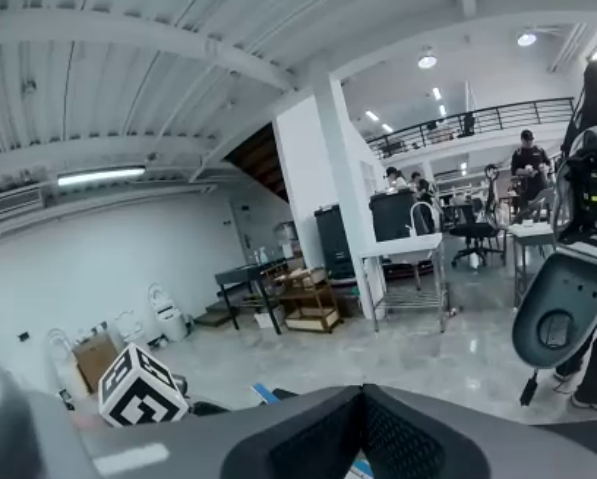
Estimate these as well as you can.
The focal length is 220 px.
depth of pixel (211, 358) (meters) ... 2.50
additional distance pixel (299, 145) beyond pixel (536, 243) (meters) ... 2.03
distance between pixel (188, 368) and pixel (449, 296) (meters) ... 3.09
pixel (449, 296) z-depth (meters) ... 1.77
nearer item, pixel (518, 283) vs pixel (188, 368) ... pixel (518, 283)
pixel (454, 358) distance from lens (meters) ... 1.13
